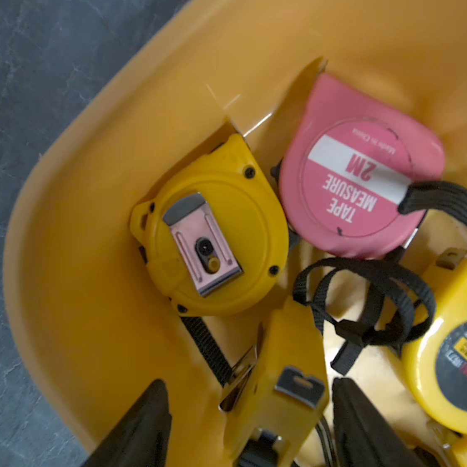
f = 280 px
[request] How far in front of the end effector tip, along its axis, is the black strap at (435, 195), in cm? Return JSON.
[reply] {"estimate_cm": 3.8}
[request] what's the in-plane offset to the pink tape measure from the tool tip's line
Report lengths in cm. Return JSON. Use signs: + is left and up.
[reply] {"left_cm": -4.3, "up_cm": 6.8}
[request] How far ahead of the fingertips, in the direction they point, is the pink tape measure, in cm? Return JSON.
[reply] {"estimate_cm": 4.7}
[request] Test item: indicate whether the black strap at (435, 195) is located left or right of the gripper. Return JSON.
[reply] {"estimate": "right"}
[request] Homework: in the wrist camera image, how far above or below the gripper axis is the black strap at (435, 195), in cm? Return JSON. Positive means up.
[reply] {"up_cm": 5.4}
